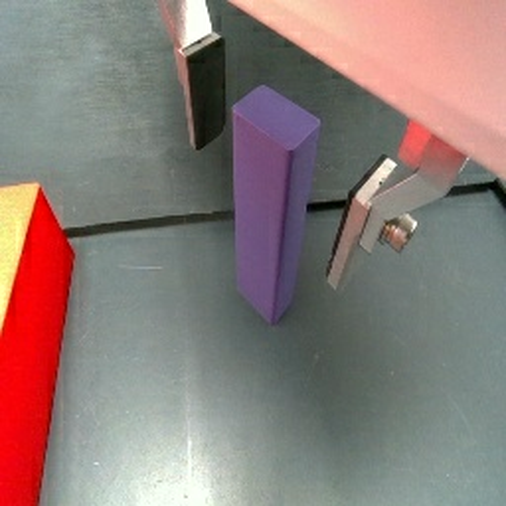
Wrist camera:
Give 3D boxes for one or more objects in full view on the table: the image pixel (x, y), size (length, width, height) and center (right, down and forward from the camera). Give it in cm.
1. purple rectangular block: [275, 139]; [3.3, 2.1, 10.0]; [0.9, -0.8, 16.3] cm

